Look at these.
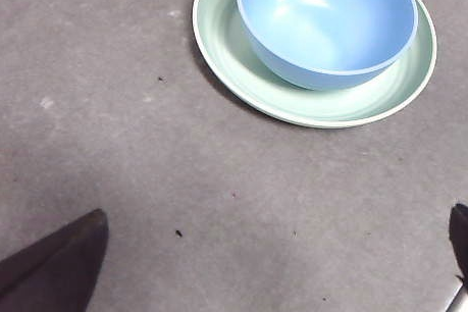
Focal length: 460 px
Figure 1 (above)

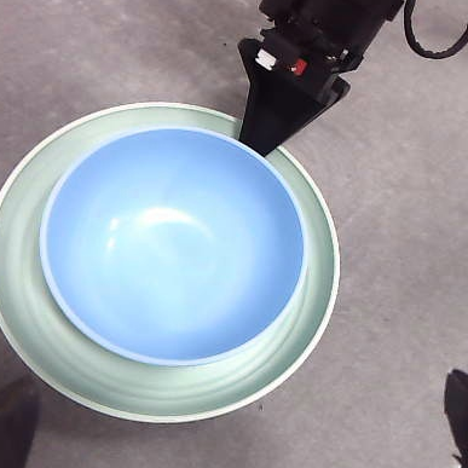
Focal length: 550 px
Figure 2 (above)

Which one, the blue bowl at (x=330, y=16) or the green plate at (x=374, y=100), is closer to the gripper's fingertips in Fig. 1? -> green plate
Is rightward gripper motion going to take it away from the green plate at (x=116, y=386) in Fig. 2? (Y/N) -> Y.
